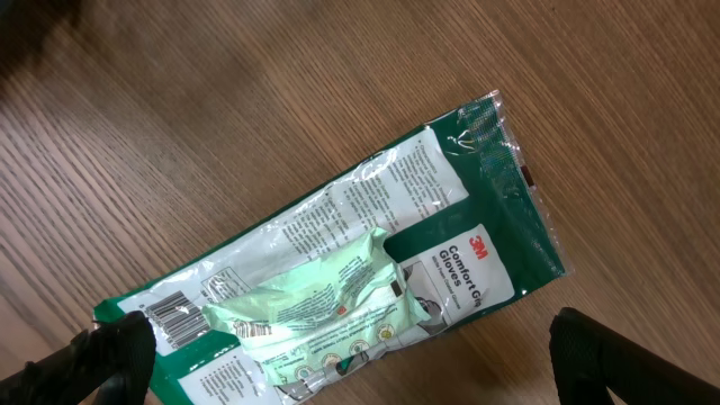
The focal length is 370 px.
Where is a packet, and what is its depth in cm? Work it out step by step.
Position in the image: (441, 190)
Edge pixels: (295, 202), (371, 359)
Apparent size = sqrt((371 - 295)^2 + (359 - 202)^2) = 174 px
True size: about 11.9 cm
Distance = focal length * true size / apparent size = 370 * 11.9 / 174 = 25.3 cm
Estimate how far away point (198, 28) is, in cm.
23.5
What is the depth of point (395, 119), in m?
0.24
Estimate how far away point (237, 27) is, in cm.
23.5
